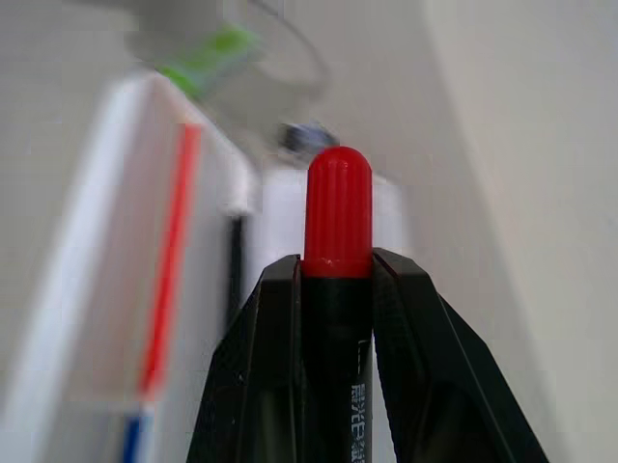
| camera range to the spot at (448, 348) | 6 centimeters |
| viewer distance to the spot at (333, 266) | 9 centimeters |
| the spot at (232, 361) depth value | 7 centimeters |
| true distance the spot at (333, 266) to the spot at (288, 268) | 1 centimeter |
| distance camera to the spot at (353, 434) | 9 centimeters |
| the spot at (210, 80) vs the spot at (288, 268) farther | The spot at (210, 80) |
